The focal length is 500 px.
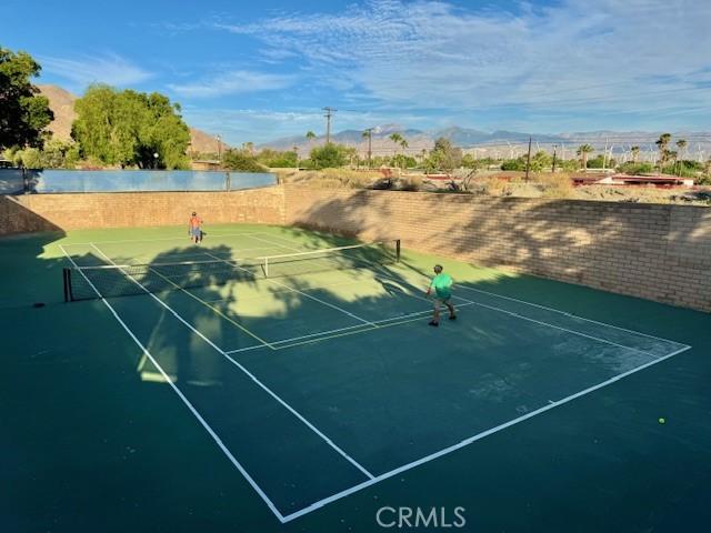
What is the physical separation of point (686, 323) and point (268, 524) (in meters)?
12.0

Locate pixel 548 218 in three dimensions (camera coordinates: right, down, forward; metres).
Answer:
(6.81, -1.71, 17.62)

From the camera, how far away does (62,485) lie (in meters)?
5.74

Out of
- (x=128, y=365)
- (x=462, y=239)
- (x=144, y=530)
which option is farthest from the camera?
(x=462, y=239)

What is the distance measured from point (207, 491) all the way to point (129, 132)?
4683 centimetres

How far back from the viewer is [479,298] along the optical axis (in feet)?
48.8

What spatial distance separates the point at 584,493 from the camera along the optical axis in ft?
18.9

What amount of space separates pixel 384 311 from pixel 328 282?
386cm

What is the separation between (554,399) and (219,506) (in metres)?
5.53

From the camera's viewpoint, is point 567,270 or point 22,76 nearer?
point 567,270

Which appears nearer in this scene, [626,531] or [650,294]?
[626,531]

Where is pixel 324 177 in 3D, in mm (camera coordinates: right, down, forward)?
(-2447, -7162, 39938)

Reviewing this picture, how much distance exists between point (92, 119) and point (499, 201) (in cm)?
4067

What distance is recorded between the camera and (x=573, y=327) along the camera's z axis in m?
12.2

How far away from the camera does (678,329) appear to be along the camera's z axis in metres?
12.2

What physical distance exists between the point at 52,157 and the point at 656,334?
64584mm

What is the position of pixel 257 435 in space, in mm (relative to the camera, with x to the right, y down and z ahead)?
(-1359, 2342, 6895)

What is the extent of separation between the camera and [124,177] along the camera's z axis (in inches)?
1169

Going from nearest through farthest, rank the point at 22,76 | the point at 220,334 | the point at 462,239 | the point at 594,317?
the point at 220,334 → the point at 594,317 → the point at 462,239 → the point at 22,76

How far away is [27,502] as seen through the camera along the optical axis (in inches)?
214

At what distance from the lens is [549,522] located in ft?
17.2

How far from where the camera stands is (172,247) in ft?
76.5
